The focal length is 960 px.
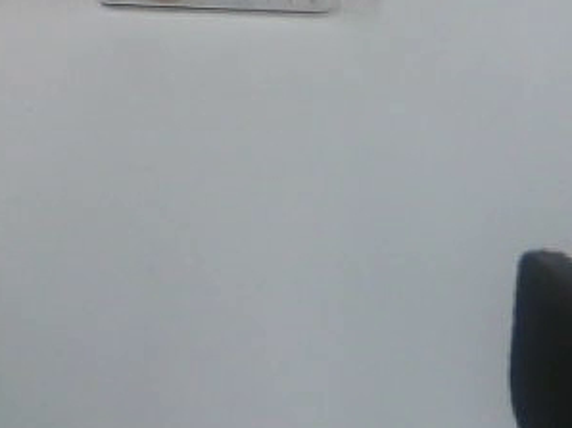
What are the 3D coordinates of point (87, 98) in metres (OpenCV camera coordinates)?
(-0.091, -0.052, 0.435)

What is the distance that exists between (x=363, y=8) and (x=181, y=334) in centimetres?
19.0

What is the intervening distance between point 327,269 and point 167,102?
0.110m

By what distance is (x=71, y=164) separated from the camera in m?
0.416

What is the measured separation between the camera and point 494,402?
365 millimetres

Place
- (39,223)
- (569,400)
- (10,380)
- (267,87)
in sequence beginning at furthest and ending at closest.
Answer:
(267,87) → (39,223) → (10,380) → (569,400)

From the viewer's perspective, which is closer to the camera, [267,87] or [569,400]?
[569,400]

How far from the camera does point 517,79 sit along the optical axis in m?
0.445

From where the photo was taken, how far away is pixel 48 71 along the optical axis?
444 mm

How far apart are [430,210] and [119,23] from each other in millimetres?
176

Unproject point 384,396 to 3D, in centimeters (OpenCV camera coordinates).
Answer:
(3.5, 6.5, 36.5)

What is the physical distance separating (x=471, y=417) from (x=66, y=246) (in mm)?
169

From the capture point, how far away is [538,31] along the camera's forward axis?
46.0 centimetres

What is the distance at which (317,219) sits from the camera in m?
0.403

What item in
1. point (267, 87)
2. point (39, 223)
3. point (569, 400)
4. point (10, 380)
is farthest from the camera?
point (267, 87)

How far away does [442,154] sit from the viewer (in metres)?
0.422

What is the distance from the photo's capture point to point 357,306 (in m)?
0.384

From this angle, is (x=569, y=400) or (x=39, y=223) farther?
(x=39, y=223)

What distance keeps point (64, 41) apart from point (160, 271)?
0.136m

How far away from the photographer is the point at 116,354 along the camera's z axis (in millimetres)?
371

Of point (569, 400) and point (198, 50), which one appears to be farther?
point (198, 50)

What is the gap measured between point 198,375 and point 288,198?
0.085 metres

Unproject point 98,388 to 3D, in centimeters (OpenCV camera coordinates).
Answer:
(-6.9, 6.4, 36.4)
